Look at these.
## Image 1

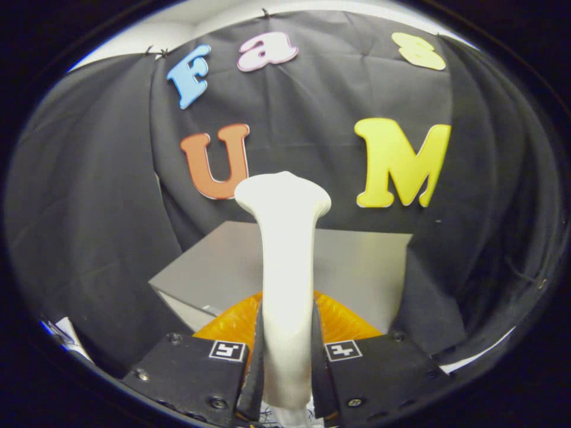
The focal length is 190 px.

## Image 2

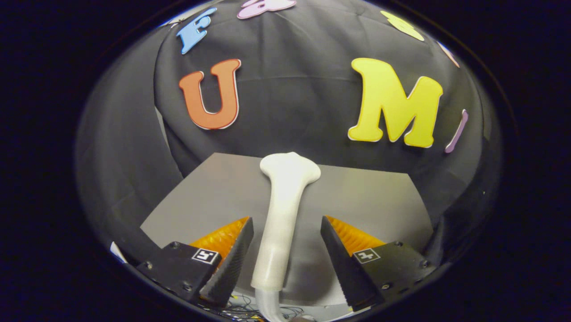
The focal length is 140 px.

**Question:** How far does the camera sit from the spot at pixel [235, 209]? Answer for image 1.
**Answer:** Depth: 0.633 m.

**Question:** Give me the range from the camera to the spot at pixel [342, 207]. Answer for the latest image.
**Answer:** It's roughly 0.176 m from the lens.

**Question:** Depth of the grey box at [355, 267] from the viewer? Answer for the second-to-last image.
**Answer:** Roughly 0.295 m from the viewpoint.

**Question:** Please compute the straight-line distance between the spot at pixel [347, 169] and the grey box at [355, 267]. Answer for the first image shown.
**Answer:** The distance is about 0.328 m.

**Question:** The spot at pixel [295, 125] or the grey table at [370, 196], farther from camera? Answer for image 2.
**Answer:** Probably the spot at pixel [295, 125].

